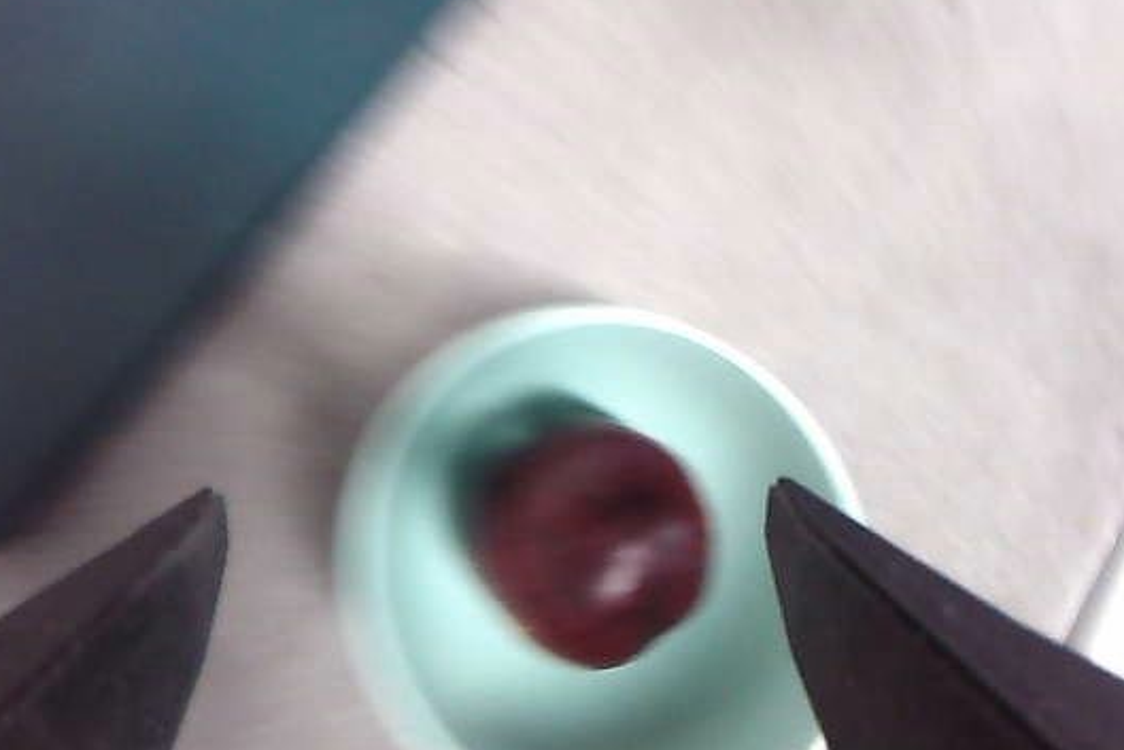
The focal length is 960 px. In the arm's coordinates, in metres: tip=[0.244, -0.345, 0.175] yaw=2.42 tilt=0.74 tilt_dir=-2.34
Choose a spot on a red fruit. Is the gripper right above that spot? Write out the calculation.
Red fruit: at (591, 523)
Spot straight below the gripper: (485, 590)
Gap right in the image ~ 0.025 m
Gap up in the image ~ 0.013 m
Image right, in the arm's axes = (cos(yaw), sin(yaw)) = (cos(2.42), sin(2.42)) = (-0.751, 0.661)
Image up, in the arm's axes = (-sin(yaw), cos(yaw)) = (-0.661, -0.751)
Move = gap right * image right + gap up * image up = 0.025 * (-0.751, 0.661) + 0.013 * (-0.661, -0.751) = (-0.027, 0.007) m
Goal = tip + move = (0.244, -0.345) + (-0.027, 0.007) = (0.217, -0.338) m
Length of the move = sqrt((-0.027)**2 + 0.007**2) = 0.028 m
Lined up (within 0.02 m)? 0.028 >= 0.02, so no
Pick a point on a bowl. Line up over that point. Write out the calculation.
Bowl: at (523, 714)
Spot straight below the gripper: (485, 590)
Gap right in the image ~ 0.012 m
Gap up in the image ~ -0.030 m
Image right, in the arm's axes = (cos(yaw), sin(yaw)) = (cos(2.42), sin(2.42)) = (-0.751, 0.661)
Image up, in the arm's axes = (-sin(yaw), cos(yaw)) = (-0.661, -0.751)
Move = gap right * image right + gap up * image up = 0.012 * (-0.751, 0.661) + (-0.030) * (-0.661, -0.751) = (0.011, 0.030) m
Goal = tip + move = (0.244, -0.345) + (0.011, 0.030) = (0.255, -0.315) m
Length of the move = sqrt(0.011**2 + 0.030**2) = 0.032 m
Lined up before the move (within 0.02 m)? 0.032 >= 0.02, so no
